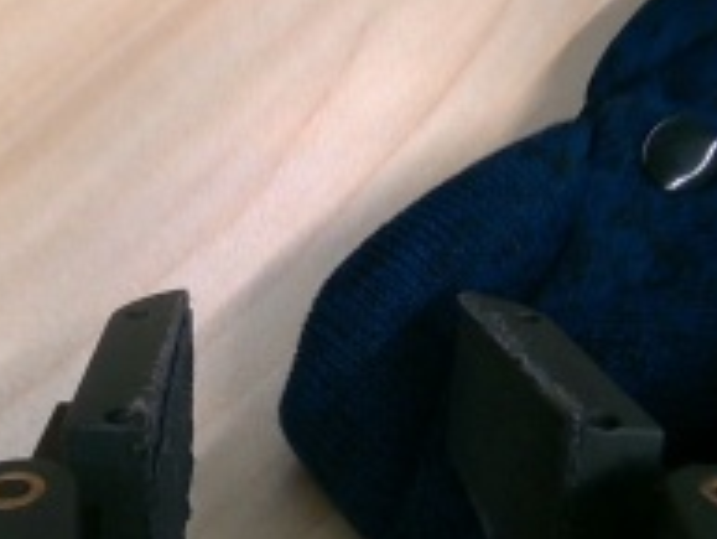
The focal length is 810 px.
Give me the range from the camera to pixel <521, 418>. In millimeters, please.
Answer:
82 mm or so.
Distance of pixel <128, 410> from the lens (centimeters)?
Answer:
The depth is 7.3 cm.
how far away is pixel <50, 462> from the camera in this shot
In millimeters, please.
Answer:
71 mm from the camera.
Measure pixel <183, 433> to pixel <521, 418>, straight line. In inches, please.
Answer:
My estimate is 1.5 in.
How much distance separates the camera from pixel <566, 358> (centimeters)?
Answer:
Maybe 8.5 cm.
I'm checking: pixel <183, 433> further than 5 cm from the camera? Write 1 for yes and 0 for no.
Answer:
1
